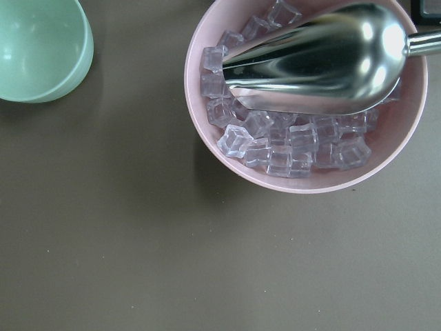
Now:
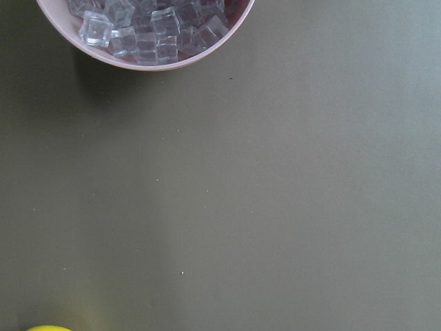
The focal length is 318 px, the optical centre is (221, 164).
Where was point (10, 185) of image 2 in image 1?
[113, 278]
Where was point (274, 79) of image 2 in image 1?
[402, 194]
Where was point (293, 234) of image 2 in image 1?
out of view
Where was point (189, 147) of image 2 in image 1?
[302, 259]
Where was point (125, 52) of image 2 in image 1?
[256, 161]
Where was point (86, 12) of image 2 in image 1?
[229, 126]
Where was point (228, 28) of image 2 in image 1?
[370, 149]
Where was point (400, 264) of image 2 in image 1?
out of view
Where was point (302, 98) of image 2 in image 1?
[433, 217]
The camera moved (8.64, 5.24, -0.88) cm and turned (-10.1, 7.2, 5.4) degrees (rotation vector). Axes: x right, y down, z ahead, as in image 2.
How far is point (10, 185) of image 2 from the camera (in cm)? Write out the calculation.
Match in image 1: (113, 278)
Lens distortion: small
Without the rotation = (113, 278) rotated by (10.1, -7.2, -5.4) degrees = (82, 233)
Parallax in x = 82 - 10 = 72 px
Pixels from centre = 82 - 221 = -139 px
Depth = (focal length * move right - pixels from centre * move ahead) / parallax = (318 * 8.64 - (-139) * (-0.88)) / 72 = (2747.52 - 122.32) / 72 = 2625.2 / 72 = 36.5 cm
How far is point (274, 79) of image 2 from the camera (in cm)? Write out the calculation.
Match in image 1: (402, 194)
Lens distortion: small
Without the rotation = (402, 194) rotated by (10.1, -7.2, -5.4) degrees = (352, 123)
Parallax in x = 352 - 274 = 78 px
Pixels from centre = 352 - 221 = 131 px
Depth = (focal length * move right - pixels from centre * move ahead) / parallax = (318 * 8.64 - 131 * (-0.88)) / 78 = (2747.52 - (-115.28)) / 78 = 2862.8 / 78 = 36.7 cm
